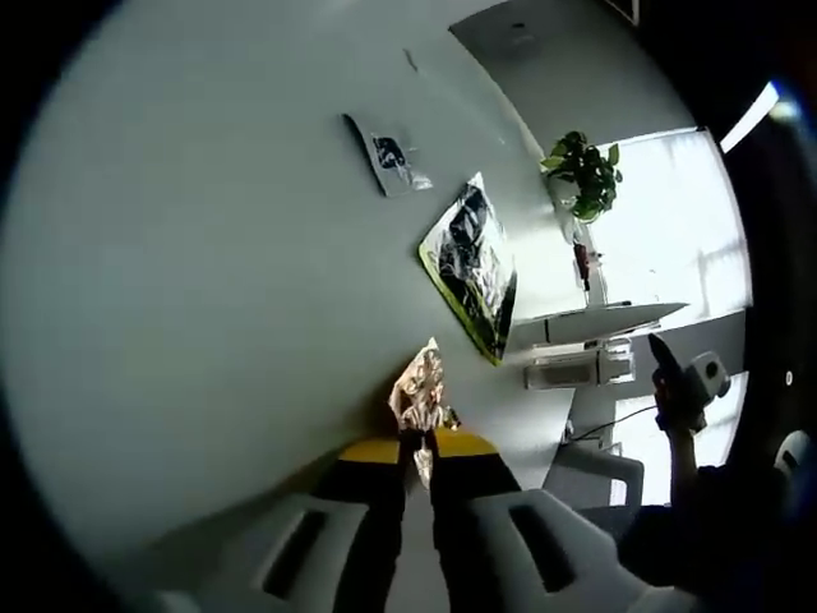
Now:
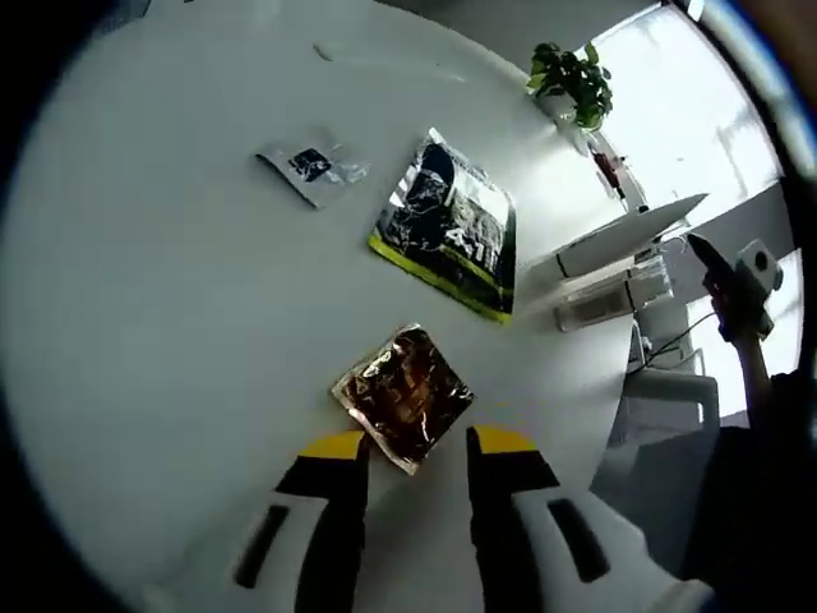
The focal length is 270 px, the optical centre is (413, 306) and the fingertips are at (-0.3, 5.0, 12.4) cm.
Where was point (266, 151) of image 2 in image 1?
[355, 117]
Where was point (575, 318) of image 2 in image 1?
[542, 379]
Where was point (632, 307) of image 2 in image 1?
[597, 380]
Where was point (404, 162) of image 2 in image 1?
[454, 192]
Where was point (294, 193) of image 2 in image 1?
[370, 171]
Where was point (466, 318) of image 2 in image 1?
[471, 352]
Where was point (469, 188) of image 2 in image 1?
[492, 237]
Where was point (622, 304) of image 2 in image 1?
[590, 376]
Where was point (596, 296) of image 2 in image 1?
[565, 365]
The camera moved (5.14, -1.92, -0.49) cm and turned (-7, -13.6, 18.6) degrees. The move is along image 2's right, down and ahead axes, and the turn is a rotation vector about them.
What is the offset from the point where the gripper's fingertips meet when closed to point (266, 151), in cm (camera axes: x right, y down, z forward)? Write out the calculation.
In image 1: (355, 117)
Lens distortion: too large to triangulate
Depth ≈ 13.4 cm
Right of the camera ≈ -9.5 cm
Down from the camera ≈ -10.1 cm
From the fingertips = (right, down, depth) - fingertips = (-9.5, -10.1, 13.4) - (-0.3, 5.0, 12.4) = (-9.2, -15.1, 1.0) cm
Between the fingers? no
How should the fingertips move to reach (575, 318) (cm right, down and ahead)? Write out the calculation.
In image 1: (542, 379)
Lens distortion: large, but it has little effect on this depth
Corrected for the turn = (542, 379) rotated by (7, 13.6, -18.6) degrees = (643, 292)
Parallax in x = 643 - 575 = 68 px
Pixels from centre = 643 - 413 = 230 px
Depth = (focal length * move right - pixels from centre * move ahead) / parallax = (270 * 5.14 - 230 * (-0.49)) / 68 = (1387.8 - (-112.7)) / 68 = 1500.5 / 68 = 22.1 cm
Right of the camera ≈ 15.2 cm
Down from the camera ≈ 1.1 cm
From the fingertips = (right, down, depth) - fingertips = (15.2, 1.1, 22.1) - (-0.3, 5.0, 12.4) = (15.5, -3.9, 9.7) cm
Between the fingers? no
